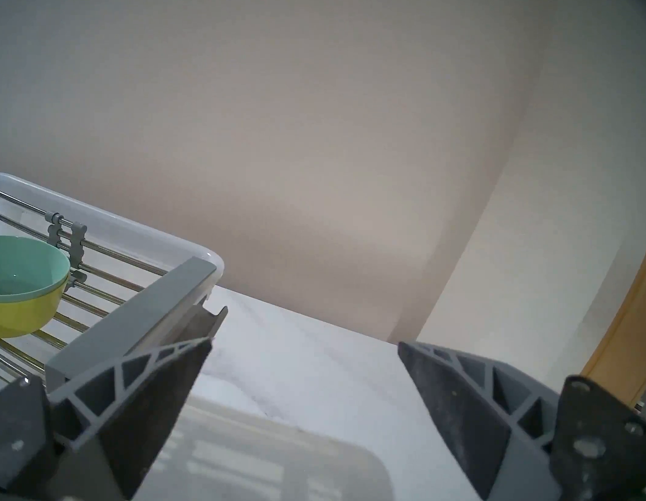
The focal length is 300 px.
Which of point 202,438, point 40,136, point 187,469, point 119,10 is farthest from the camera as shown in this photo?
point 40,136

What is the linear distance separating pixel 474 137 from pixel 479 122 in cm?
5.5

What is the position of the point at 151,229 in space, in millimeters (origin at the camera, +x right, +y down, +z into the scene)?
(-223, -28, 366)

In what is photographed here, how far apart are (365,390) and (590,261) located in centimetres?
61.2

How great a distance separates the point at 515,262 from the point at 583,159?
34.9 centimetres

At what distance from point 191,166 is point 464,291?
1037mm

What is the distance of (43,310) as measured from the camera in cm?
21.7

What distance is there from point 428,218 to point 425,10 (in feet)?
2.284

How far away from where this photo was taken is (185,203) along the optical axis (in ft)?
3.227

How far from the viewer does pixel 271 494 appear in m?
0.326

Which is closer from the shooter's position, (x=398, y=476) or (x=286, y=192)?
(x=398, y=476)

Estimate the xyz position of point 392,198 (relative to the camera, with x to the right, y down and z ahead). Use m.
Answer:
(0.243, -0.182, 1.042)

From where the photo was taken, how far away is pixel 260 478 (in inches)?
13.43

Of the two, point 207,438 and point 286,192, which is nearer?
point 207,438

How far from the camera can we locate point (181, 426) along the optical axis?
1.205ft

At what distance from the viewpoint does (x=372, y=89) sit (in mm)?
933

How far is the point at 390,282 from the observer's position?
3.717 feet

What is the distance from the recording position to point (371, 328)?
3.873 feet

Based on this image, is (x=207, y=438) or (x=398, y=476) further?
(x=398, y=476)

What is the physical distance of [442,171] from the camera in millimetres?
1029

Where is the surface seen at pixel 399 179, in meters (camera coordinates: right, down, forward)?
(0.264, -0.245, 1.025)

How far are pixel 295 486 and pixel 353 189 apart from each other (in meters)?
0.862

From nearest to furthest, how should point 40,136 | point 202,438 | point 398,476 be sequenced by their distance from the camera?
point 202,438, point 398,476, point 40,136
